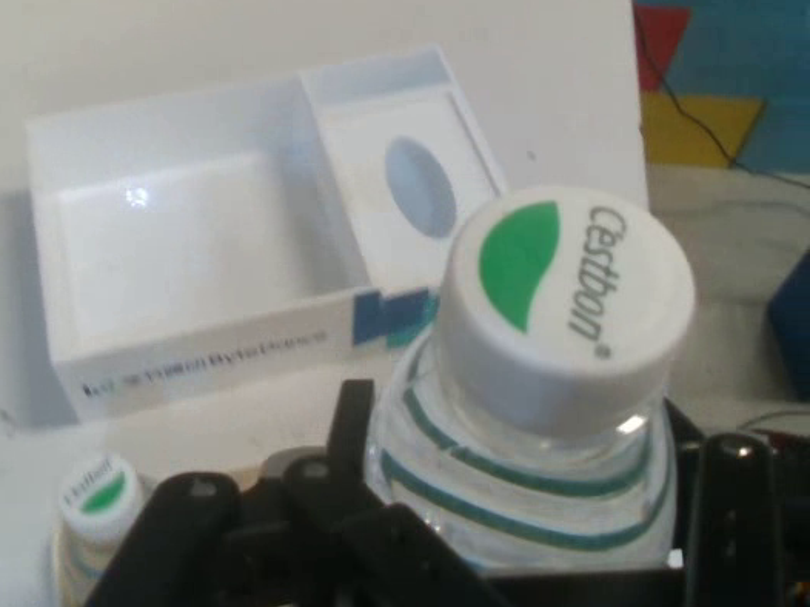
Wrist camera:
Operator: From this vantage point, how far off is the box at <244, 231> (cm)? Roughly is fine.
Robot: About 68 cm
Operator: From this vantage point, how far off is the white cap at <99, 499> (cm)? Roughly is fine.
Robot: About 37 cm
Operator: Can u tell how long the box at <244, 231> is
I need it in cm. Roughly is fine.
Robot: About 30 cm
